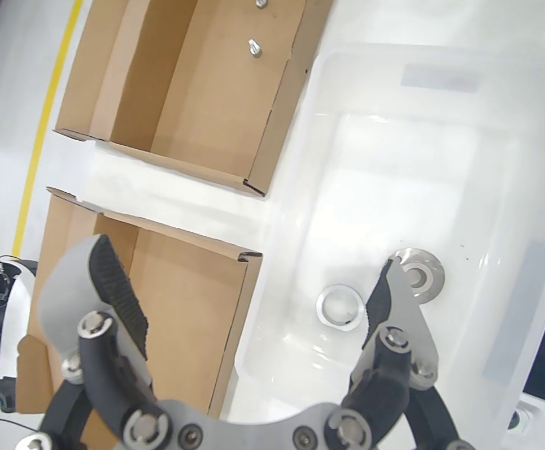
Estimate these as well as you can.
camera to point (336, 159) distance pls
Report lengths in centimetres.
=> About 31.8 centimeters.
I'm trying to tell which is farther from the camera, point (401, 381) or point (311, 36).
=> Point (311, 36).
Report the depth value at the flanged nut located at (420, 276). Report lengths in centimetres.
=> About 26.2 centimeters.
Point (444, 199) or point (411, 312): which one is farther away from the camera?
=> Point (444, 199).
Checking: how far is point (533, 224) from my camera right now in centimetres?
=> About 25.5 centimeters.
